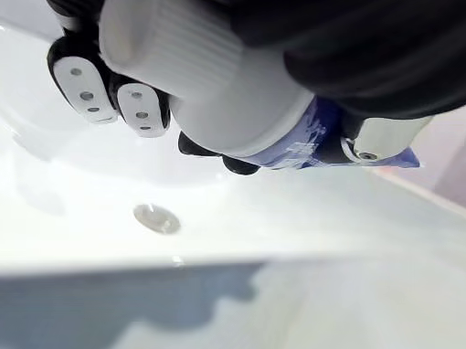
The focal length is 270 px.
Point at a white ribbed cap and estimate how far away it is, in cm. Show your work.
Position in the image: (163, 39)
Opposite edges: (106, 0), (229, 81)
Size in pixels = sqrt((229 - 106)**2 + (81 - 0)**2) = 147 px
True size ~ 3.4 cm
Depth = focal length * true size / size in pixels = 270 * 3.4 / 147 = 6.2 cm
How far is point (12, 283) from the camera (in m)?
0.105
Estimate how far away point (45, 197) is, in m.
0.184
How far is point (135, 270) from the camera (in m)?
0.140
